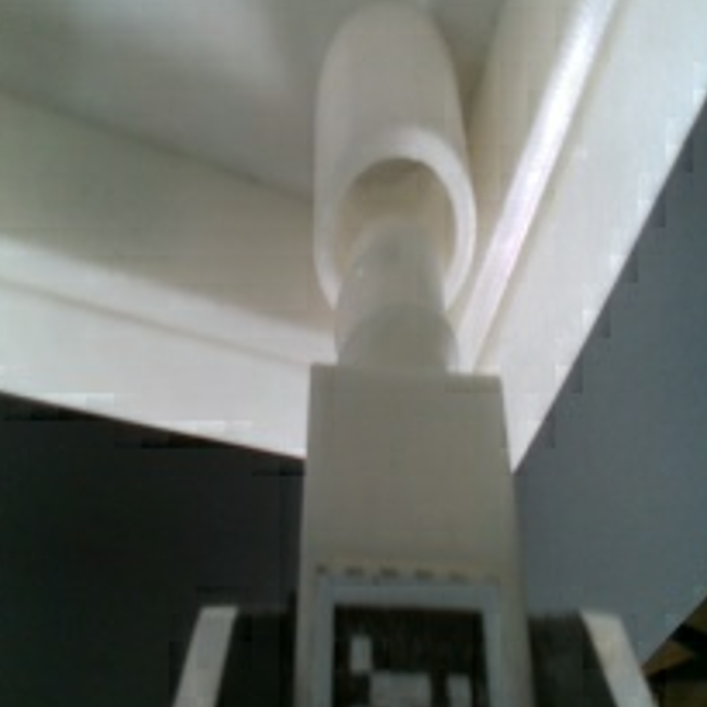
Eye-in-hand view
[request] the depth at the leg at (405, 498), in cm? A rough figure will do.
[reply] 7cm
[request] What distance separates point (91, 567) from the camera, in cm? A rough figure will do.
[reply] 22cm
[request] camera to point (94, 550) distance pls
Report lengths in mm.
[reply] 217mm
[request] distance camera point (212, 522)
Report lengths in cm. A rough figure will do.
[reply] 21cm
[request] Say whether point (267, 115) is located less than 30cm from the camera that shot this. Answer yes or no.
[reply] yes
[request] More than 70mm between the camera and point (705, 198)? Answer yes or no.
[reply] yes
